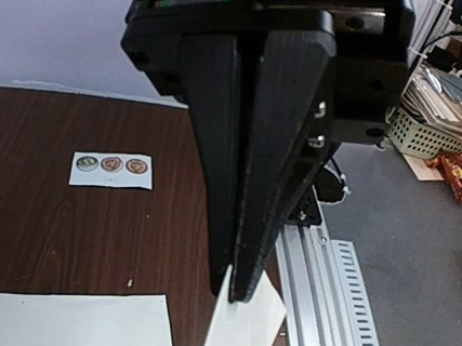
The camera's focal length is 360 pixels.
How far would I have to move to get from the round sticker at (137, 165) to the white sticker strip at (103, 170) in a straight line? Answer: I'd say 5.1 cm.
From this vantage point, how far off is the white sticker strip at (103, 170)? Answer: Roughly 50.7 cm.
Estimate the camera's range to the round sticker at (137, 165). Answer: I'd say 52.5 cm.
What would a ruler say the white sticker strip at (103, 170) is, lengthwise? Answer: 11.7 cm or so.
